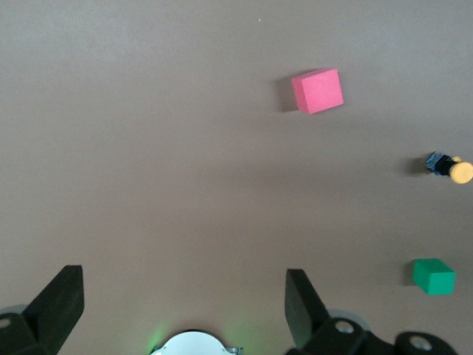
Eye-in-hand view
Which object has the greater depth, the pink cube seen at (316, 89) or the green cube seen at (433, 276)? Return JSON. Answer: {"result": "green cube"}
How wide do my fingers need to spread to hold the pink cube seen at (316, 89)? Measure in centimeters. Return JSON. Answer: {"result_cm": 7.4}
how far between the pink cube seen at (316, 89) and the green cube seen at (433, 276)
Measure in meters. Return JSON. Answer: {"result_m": 0.440}
